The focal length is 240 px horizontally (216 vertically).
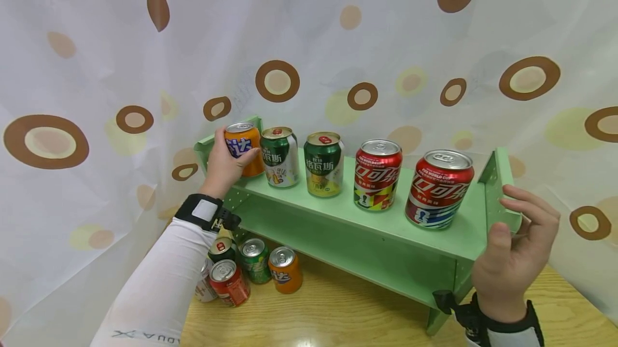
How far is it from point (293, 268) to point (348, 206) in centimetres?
21.1

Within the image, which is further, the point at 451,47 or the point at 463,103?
the point at 463,103

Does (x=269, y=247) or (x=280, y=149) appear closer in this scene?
(x=280, y=149)

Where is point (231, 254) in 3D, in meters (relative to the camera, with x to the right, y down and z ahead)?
(-0.162, 0.201, 0.539)

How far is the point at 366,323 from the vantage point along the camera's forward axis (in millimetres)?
474

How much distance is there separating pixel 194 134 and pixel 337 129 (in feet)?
1.178

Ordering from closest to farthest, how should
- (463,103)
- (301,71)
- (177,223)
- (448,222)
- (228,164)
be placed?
(448,222) < (177,223) < (228,164) < (301,71) < (463,103)

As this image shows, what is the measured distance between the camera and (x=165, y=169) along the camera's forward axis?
2.147 ft

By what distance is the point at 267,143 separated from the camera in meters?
0.401

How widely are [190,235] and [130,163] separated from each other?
0.332m

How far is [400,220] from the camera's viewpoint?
0.365 meters

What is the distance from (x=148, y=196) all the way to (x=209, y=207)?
0.329m

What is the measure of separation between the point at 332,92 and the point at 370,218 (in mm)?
359

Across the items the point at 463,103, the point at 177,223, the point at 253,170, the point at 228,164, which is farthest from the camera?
the point at 463,103

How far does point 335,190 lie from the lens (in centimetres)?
41.4

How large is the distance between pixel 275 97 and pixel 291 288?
0.490m

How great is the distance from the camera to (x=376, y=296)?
51.8cm

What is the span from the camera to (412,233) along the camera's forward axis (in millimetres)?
339

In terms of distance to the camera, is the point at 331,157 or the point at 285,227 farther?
the point at 285,227

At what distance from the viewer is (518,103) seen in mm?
553

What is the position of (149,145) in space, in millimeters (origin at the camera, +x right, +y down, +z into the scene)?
(-387, -80, 603)

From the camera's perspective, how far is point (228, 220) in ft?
1.435

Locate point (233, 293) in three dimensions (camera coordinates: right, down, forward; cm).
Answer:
(-14.3, 27.1, 48.9)
